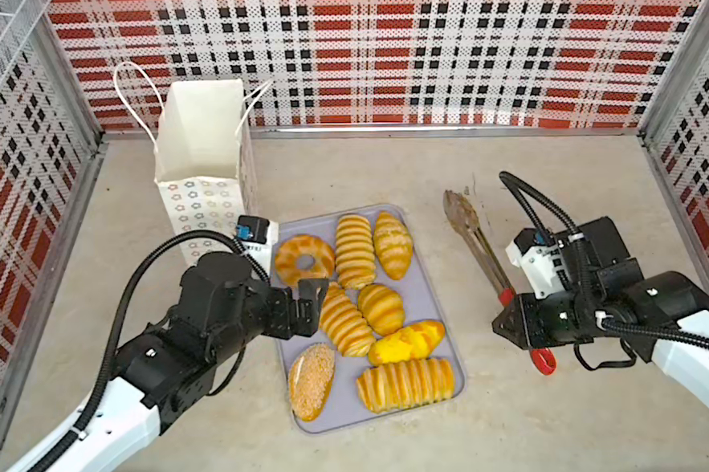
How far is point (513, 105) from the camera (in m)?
1.255
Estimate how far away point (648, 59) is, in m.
1.143
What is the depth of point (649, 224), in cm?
107.7
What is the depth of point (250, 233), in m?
0.681
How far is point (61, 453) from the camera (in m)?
0.474
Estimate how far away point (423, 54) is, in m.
1.152
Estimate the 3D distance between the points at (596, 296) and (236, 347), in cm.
39.7
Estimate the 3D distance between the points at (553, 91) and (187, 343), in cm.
92.5
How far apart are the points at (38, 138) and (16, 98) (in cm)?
9.4
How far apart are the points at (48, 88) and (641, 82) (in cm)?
115.8
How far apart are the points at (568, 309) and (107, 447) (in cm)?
49.1
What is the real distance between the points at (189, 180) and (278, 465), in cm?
41.8
